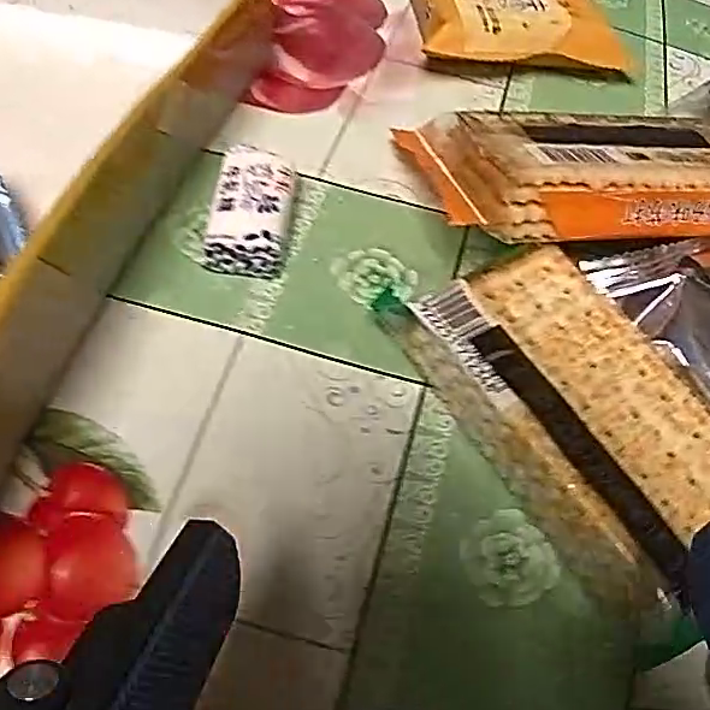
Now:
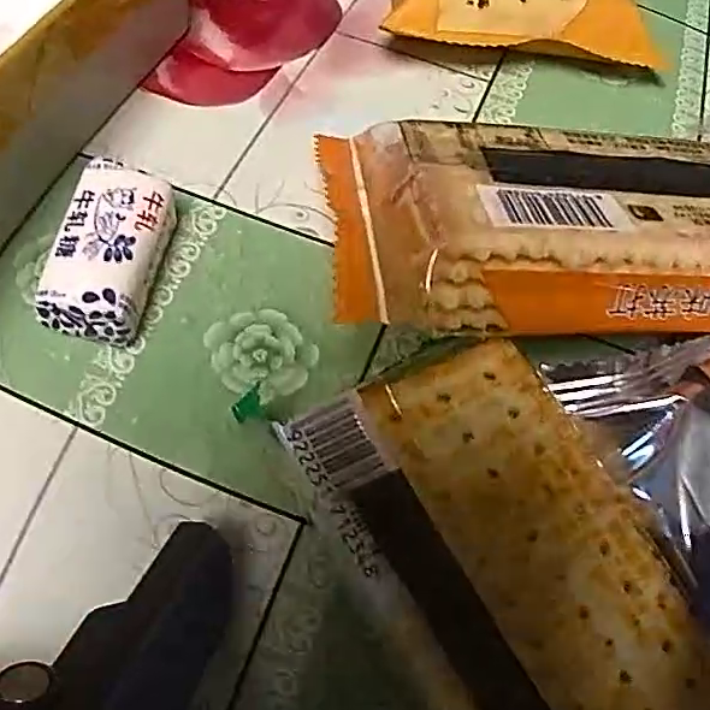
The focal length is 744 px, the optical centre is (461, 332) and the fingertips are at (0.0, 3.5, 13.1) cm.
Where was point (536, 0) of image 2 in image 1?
[534, 25]
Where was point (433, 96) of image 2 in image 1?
[468, 100]
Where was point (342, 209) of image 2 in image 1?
[425, 171]
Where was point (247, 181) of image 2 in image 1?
[341, 164]
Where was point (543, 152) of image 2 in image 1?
[560, 126]
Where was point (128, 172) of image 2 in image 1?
[261, 154]
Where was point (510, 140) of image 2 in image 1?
[536, 120]
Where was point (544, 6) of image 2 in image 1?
[541, 29]
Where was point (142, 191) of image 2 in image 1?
[275, 166]
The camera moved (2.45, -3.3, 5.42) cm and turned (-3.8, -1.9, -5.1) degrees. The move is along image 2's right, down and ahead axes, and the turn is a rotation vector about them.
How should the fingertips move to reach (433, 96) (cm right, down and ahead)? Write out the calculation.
Same point in image 1: (468, 100)
Lens distortion: small
Without the rotation = (468, 100) rotated by (3.8, 1.9, 5.1) degrees = (516, 47)
Parallax in x = 516 - 433 = 83 px
Pixels from centre = 516 - 461 = 55 px
Depth = (focal length * move right - pixels from centre * move ahead) / parallax = (744 * 2.45 - 55 * 5.42) / 83 = (1822.8 - 298.1) / 83 = 1524.7 / 83 = 18.4 cm
Right of the camera: about -0.7 cm
Down from the camera: about -6.0 cm
Offset = (right, down, depth) - fingertips = (-0.7, -6.0, 18.4) - (0.0, 3.5, 13.1) = (-0.7, -9.5, 5.3) cm
Between the fingers? no
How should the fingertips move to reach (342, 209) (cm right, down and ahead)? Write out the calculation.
Same point in image 1: (425, 171)
Lens distortion: small
Without the rotation = (425, 171) rotated by (3.8, 1.9, 5.1) degrees = (466, 117)
Parallax in x = 466 - 342 = 124 px
Pixels from centre = 466 - 461 = 5 px
Depth = (focal length * move right - pixels from centre * move ahead) / parallax = (744 * 2.45 - 5 * 5.42) / 124 = (1822.8 - 27.1) / 124 = 1795.7 / 124 = 14.5 cm
Right of the camera = (x - centre x) * depth / focal length = (342 - 461) * 14.5 / 744 = -2.3 cm
Down from the camera = (y - centre y) * depth / focal length = (209 - 332) * 14.5 / 744 = -2.4 cm
Offset = (right, down, depth) - fingertips = (-2.3, -2.4, 14.5) - (0.0, 3.5, 13.1) = (-2.3, -5.9, 1.4) cm
Between the fingers? no
